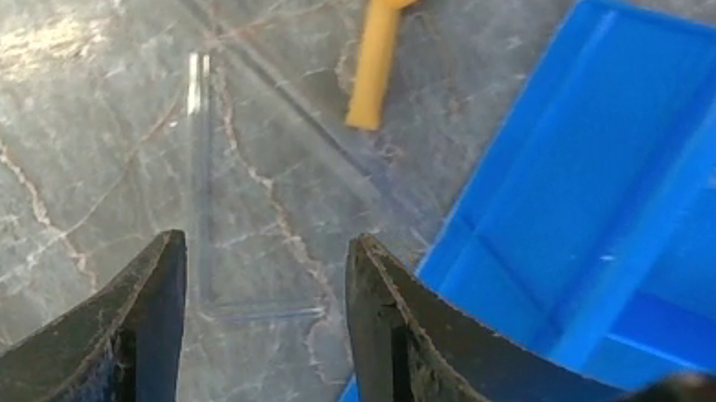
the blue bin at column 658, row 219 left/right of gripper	Right.
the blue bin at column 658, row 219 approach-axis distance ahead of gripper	11mm.
